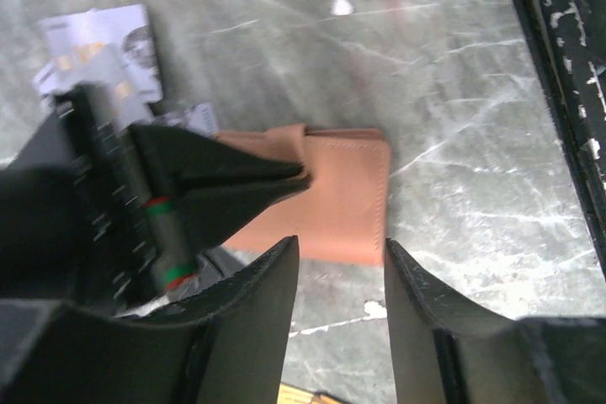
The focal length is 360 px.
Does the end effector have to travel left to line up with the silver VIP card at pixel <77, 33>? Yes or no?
yes
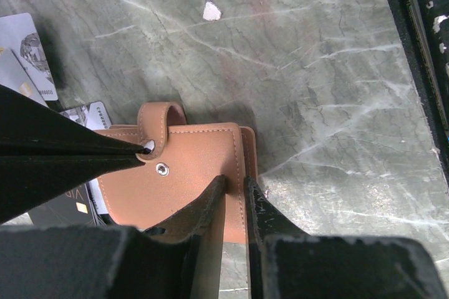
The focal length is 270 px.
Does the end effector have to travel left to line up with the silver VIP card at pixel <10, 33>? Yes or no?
yes
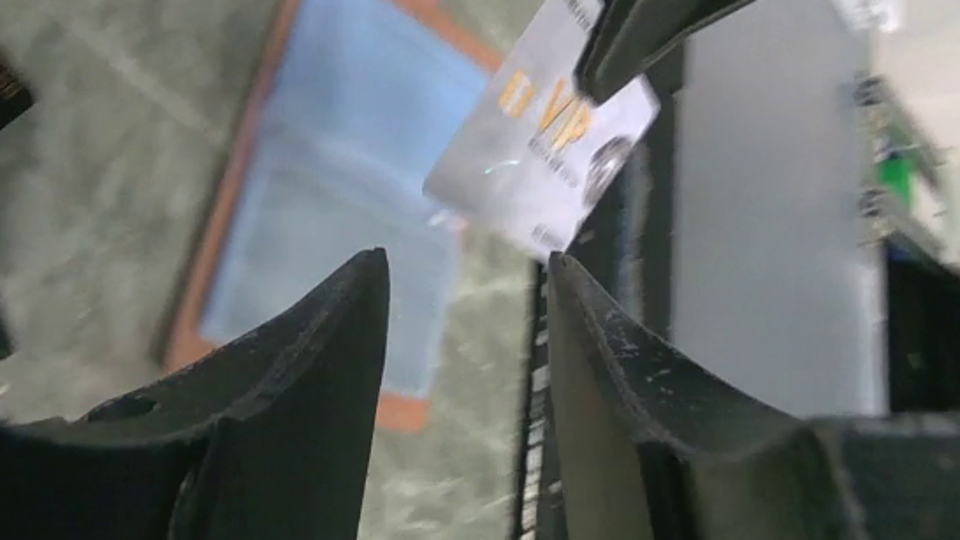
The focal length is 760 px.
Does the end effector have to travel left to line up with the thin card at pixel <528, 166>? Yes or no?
no
